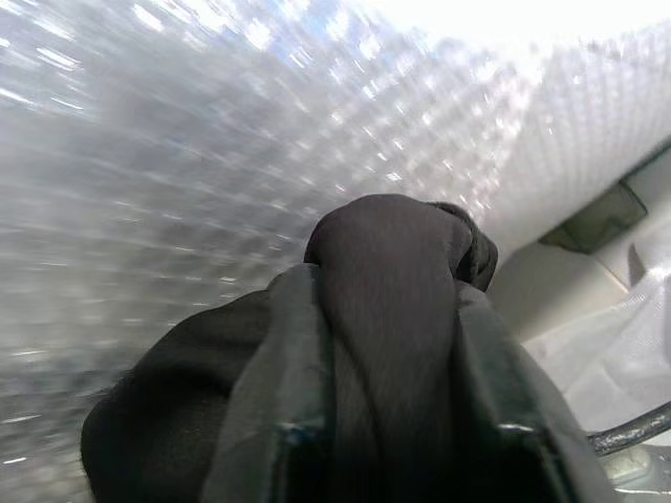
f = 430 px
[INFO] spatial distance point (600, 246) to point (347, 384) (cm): 54.7
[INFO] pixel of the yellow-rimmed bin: Not in view.
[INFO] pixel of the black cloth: (388, 282)
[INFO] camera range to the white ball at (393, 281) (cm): No white ball in this image.
